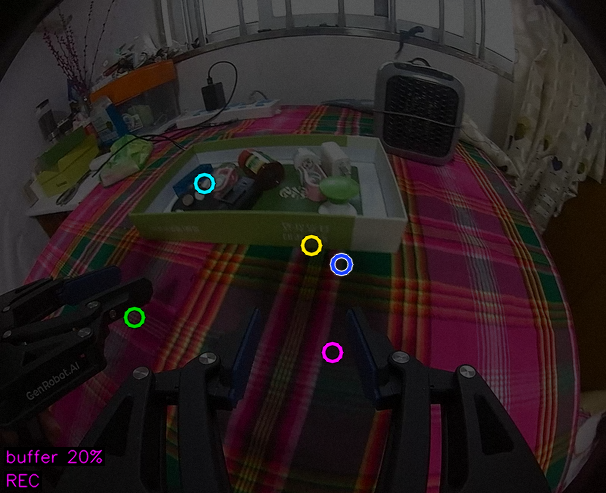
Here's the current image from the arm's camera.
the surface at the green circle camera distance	0.15 m
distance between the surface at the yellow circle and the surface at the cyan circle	0.15 m
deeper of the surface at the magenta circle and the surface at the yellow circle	the surface at the yellow circle
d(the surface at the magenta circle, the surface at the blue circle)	0.07 m
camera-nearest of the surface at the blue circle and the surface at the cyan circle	the surface at the blue circle
